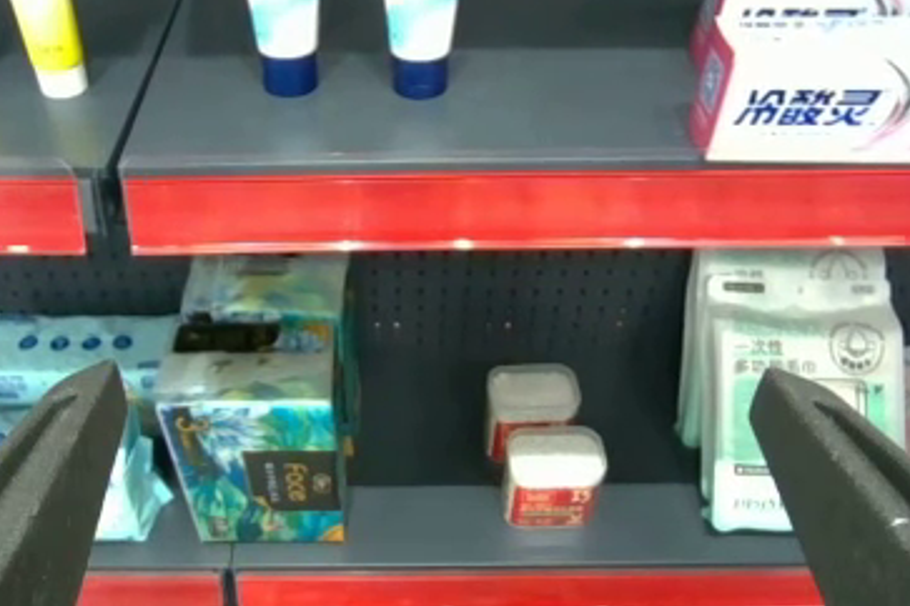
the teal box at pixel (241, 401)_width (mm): 128
